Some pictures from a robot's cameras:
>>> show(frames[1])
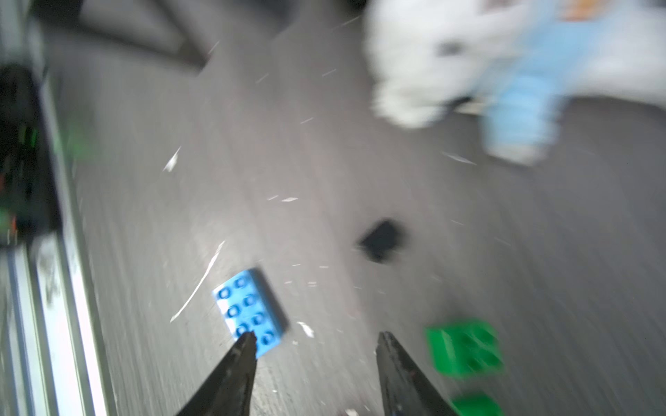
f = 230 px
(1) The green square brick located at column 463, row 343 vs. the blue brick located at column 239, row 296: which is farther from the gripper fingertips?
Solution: the green square brick
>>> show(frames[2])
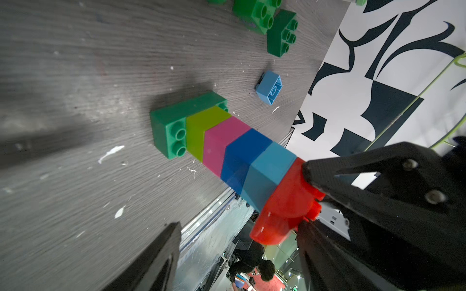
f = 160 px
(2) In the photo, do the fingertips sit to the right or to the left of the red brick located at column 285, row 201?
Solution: left
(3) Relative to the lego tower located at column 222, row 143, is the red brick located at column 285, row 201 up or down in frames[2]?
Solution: down
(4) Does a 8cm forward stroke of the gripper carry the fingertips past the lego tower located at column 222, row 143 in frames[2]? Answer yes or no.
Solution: yes
